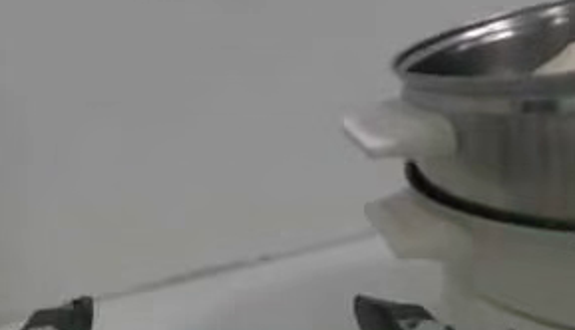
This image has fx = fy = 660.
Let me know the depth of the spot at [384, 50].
~70 centimeters

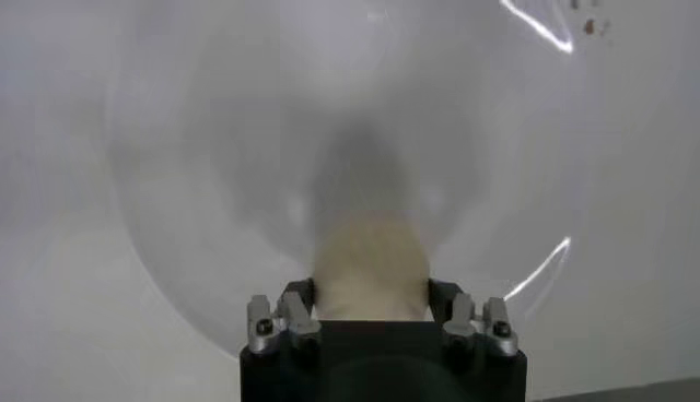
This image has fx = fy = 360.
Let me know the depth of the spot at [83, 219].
~23 centimeters

